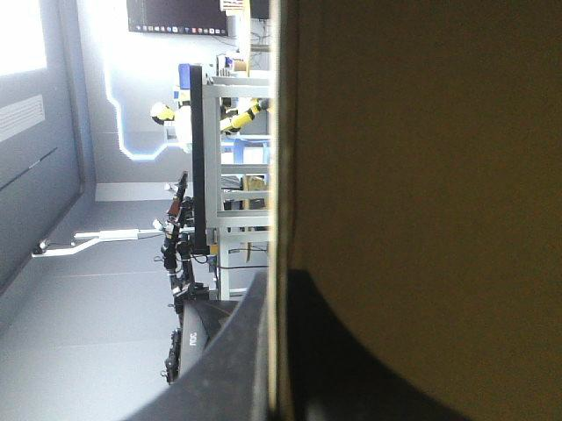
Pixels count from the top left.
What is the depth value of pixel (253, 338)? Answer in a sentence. Pixel (253, 338) sits about 0.08 m away.
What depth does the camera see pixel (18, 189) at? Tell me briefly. Depth: 3.18 m.
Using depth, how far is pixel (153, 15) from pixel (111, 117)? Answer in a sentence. It's about 0.98 m.
